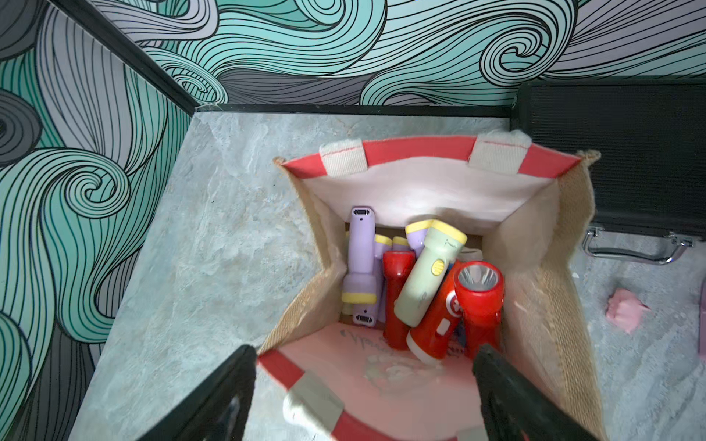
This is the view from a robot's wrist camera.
[request] How far should the end effector advance along its axis to be level with the lilac flashlight @ column 366, row 313?
[reply] 0.191 m
[request] Is the red flashlight @ column 479, row 282 positioned to the left or right of the gripper in this frame?
[reply] Right
[request] How far off is the red flashlight @ column 479, row 282 from whoever took this picture?
[reply] 0.258 m
[request] Measure the sideways offset of the lilac flashlight @ column 366, row 313 from the jaws.
[reply] Right 0.009 m
